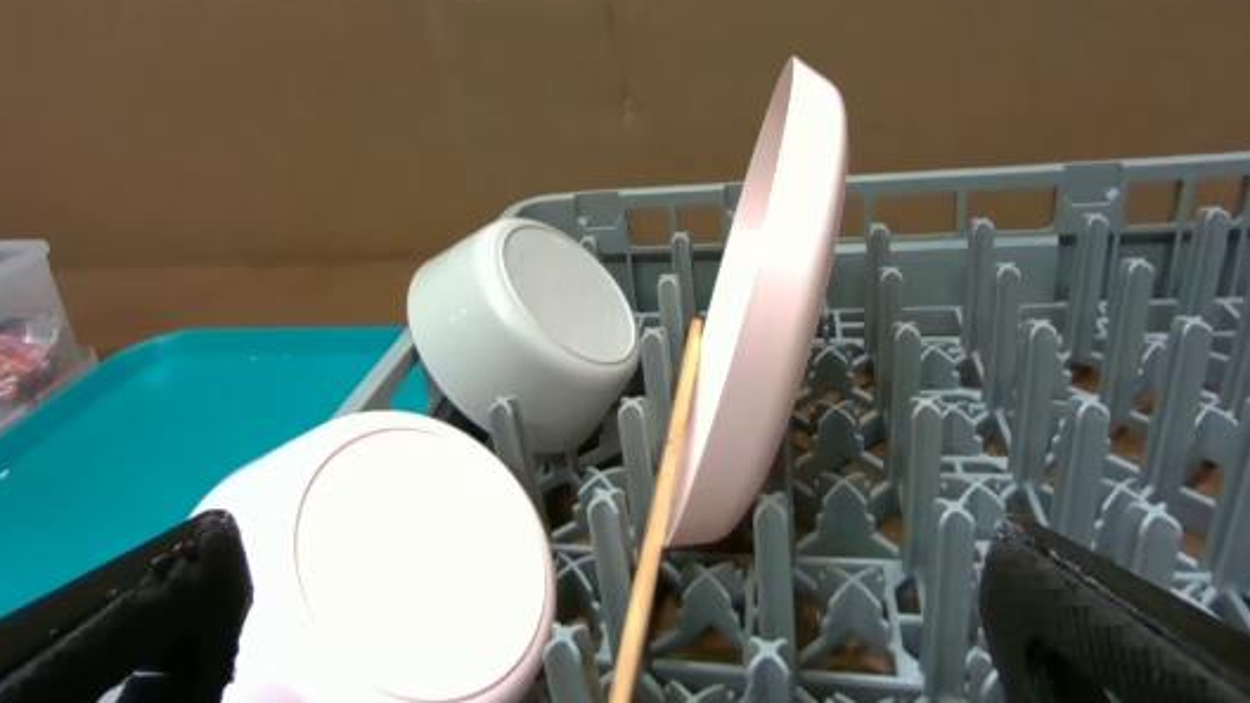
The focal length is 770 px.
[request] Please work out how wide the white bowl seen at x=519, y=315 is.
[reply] 10.3 centimeters.
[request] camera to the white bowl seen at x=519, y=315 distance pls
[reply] 32.6 centimeters.
